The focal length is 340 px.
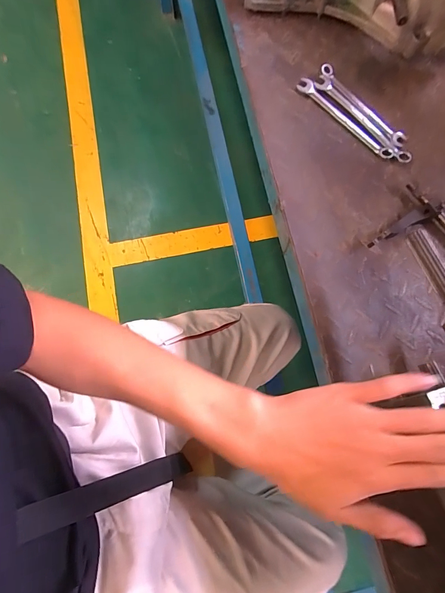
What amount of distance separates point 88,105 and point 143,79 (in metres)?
0.28

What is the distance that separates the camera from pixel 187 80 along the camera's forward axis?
1343 mm

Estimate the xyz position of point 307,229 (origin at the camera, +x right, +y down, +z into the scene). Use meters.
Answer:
(0.102, -0.081, 0.405)

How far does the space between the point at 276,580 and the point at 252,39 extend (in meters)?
0.77

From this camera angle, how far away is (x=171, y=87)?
1.37 m

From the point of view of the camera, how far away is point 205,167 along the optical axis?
122.1 centimetres

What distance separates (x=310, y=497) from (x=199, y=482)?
1.131 feet

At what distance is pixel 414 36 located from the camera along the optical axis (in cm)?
45.0

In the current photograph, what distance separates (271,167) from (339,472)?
1.122ft

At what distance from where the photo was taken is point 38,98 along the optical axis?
130.7 centimetres

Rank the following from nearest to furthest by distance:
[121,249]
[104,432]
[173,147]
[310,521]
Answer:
[104,432] < [310,521] < [121,249] < [173,147]

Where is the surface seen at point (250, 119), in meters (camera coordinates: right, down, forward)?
(0.038, -0.237, 0.454)

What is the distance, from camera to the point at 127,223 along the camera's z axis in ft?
3.78

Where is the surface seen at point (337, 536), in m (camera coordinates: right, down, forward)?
(0.188, 0.391, 0.551)

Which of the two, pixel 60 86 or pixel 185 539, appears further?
pixel 60 86

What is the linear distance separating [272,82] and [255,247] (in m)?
0.67

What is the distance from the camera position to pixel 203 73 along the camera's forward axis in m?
1.24

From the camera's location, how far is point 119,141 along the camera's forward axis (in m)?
1.26

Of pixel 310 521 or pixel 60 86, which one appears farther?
pixel 60 86

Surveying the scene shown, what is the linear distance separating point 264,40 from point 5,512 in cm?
65.0

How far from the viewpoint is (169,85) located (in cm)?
137.9

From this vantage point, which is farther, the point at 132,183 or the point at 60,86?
the point at 60,86

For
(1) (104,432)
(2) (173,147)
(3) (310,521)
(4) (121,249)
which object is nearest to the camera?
(1) (104,432)
